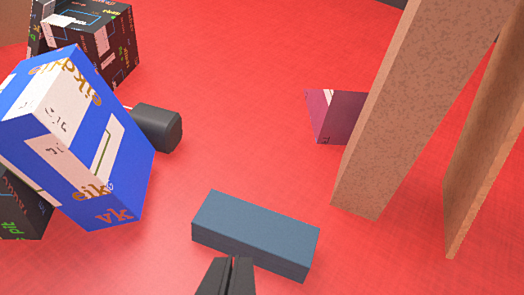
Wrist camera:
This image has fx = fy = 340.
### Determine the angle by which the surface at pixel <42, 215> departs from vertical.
~0 degrees

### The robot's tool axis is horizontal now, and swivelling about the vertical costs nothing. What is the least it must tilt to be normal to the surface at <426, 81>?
~0 degrees

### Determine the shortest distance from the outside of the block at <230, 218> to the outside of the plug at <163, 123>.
~6.0 cm

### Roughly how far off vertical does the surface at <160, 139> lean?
~1 degree

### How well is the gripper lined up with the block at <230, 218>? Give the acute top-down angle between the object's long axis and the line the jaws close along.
~18 degrees

